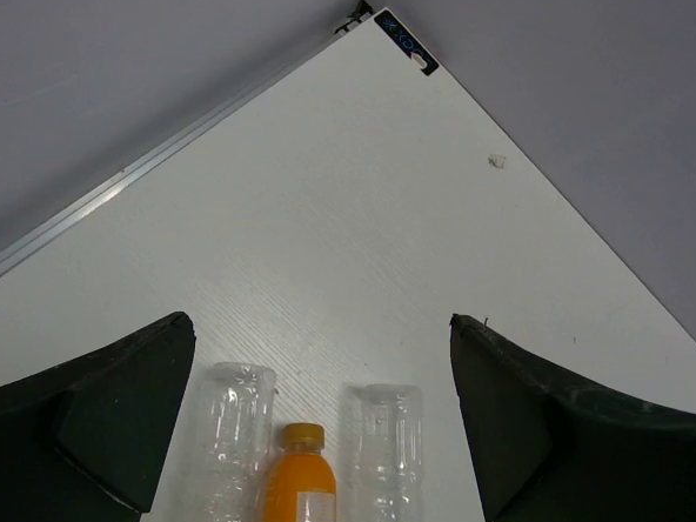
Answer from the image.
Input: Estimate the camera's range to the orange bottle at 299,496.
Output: 0.378 m
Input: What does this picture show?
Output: A dark two-fingered gripper is over a white surface, with an orange bottle and two clear plastic bottle-like objects between its fingers.
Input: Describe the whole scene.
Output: A white tabletop meets plain greyish walls or panels at a corner near the top, where there is a dark label with blue markings. Along the bottom, an orange bottle with a yellowish cap lies between two clear, ridged plastic objects that look like bottles. Two dark gripper fingers come in from the lower left and lower right.
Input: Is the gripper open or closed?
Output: Open
